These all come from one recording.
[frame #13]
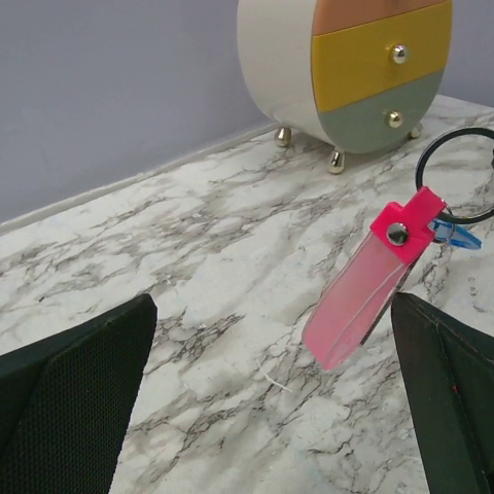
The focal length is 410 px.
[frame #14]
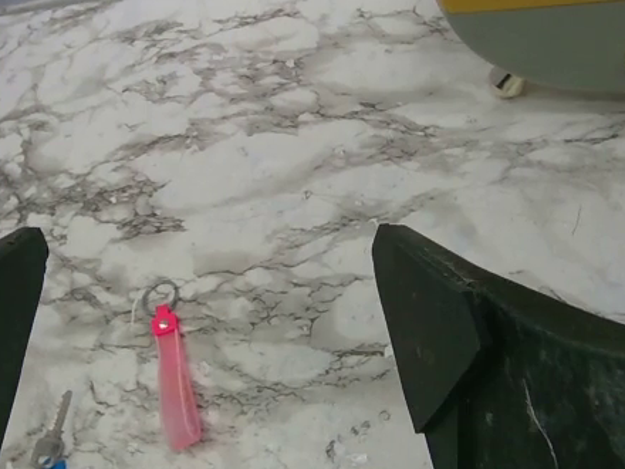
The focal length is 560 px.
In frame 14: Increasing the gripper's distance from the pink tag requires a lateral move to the right.
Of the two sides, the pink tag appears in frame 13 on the right.
